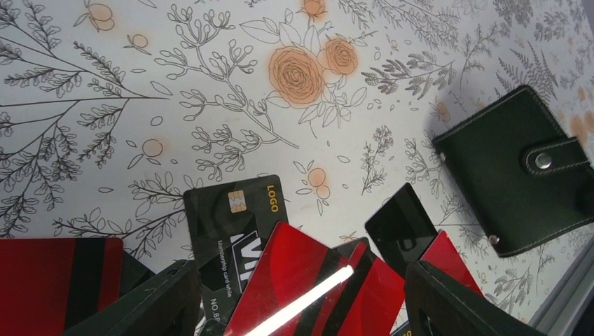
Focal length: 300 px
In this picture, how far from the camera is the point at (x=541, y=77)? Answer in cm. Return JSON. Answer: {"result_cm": 34.4}
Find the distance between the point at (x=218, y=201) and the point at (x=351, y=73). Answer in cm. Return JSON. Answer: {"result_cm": 12.8}
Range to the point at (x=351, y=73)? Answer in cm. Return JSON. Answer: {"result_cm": 21.3}
